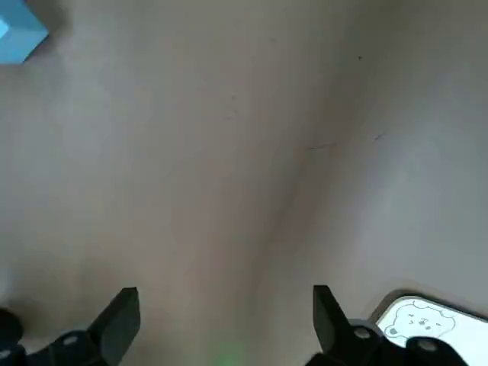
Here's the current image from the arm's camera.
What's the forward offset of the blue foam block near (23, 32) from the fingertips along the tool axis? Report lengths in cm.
19.7cm.
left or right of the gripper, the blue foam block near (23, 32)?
Left.
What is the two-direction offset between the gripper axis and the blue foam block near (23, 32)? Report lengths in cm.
Left 24.0cm and up 20.3cm.
